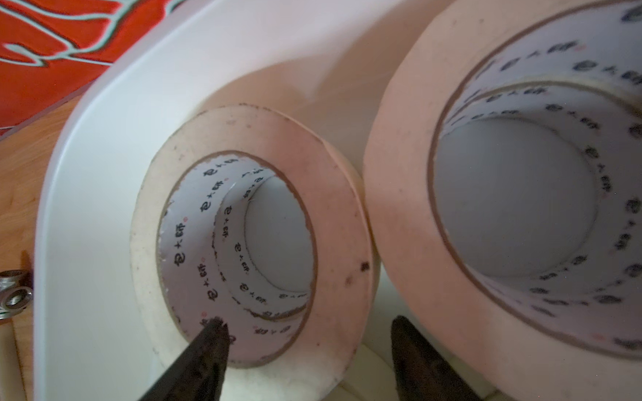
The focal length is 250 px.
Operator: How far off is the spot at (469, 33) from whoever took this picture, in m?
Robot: 0.076
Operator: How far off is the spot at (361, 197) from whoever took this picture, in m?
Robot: 0.089
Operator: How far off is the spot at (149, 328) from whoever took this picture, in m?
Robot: 0.115
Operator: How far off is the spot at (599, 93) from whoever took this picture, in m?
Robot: 0.096
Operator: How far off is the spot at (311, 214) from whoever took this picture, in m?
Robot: 0.090
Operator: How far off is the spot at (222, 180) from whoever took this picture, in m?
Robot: 0.134
